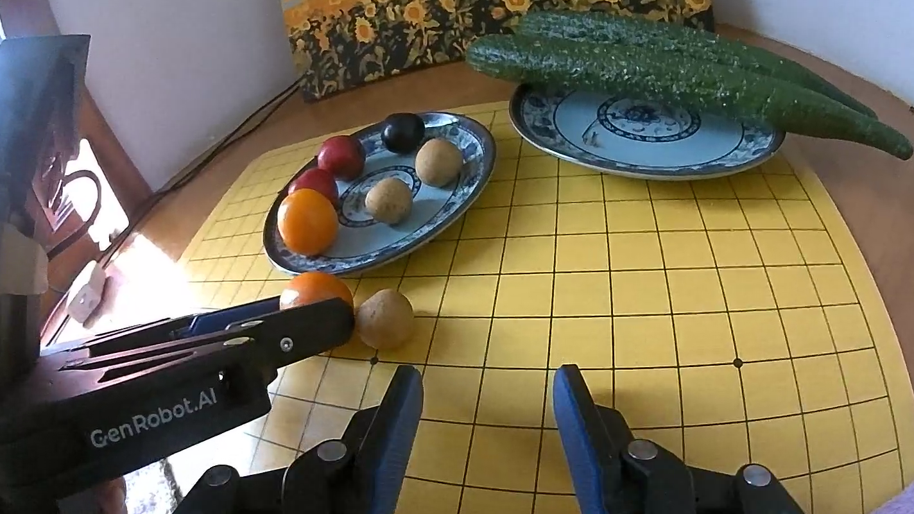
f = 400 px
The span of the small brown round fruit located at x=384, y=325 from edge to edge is 1 inch.
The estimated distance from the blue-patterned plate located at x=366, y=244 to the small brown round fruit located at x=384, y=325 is 3 inches.
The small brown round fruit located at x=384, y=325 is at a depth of 6 inches.
